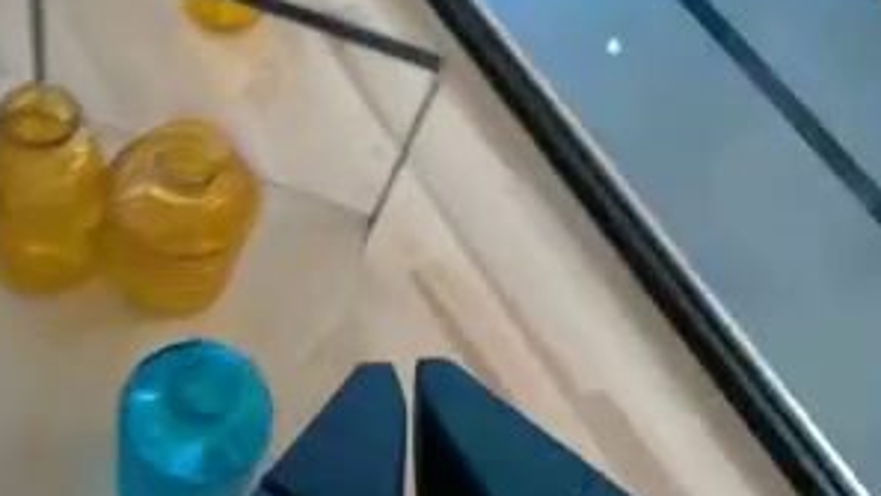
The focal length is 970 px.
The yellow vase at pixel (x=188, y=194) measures 68 millimeters across.
